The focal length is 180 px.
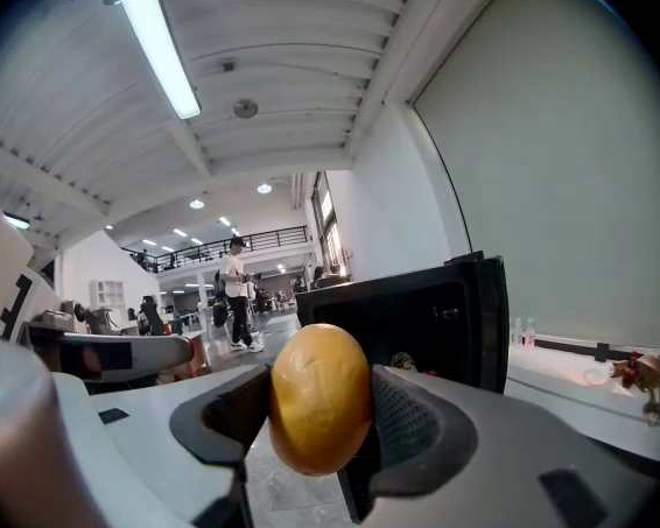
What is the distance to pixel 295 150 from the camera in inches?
93.35

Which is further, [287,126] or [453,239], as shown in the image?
[287,126]

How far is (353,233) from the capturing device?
3148 millimetres

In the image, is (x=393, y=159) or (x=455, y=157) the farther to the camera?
(x=393, y=159)

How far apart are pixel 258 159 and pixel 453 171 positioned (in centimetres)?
235.4

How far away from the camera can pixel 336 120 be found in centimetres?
200.1

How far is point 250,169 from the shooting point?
218.0cm

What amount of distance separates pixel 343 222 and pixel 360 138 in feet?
5.437

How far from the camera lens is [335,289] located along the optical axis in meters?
0.379

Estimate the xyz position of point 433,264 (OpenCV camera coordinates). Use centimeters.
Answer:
(89.3, -1.1, 143.3)

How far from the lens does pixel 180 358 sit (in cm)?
10.8

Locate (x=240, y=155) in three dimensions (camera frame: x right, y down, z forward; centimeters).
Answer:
(-123.4, -156.9, 215.3)

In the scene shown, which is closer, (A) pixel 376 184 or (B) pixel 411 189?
(B) pixel 411 189

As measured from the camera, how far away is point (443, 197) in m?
1.293

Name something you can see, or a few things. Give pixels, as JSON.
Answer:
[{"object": "smooth orange-yellow oval food", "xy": [320, 399]}]

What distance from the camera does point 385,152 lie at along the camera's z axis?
5.847 ft

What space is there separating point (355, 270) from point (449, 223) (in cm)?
225.6

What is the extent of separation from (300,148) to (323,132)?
42.5 centimetres
